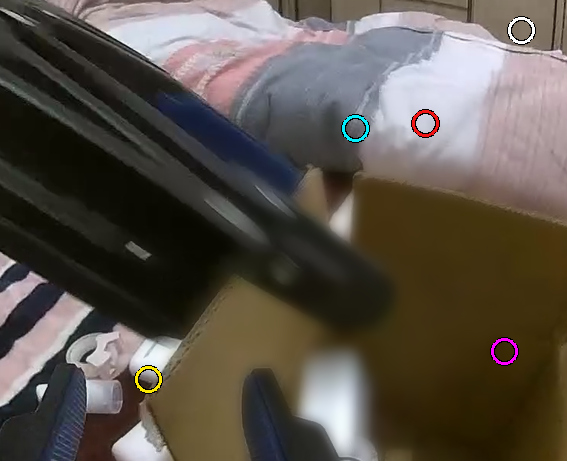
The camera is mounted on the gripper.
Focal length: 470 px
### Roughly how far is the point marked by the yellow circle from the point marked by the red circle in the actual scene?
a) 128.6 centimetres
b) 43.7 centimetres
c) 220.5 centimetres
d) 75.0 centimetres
b

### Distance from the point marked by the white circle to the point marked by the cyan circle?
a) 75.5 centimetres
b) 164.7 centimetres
b

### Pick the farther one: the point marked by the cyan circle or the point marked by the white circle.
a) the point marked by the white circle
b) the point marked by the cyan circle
a

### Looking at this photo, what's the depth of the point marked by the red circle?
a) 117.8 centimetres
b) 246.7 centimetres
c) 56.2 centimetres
c

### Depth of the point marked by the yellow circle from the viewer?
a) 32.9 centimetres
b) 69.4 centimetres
a

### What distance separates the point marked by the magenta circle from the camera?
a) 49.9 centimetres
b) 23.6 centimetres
b

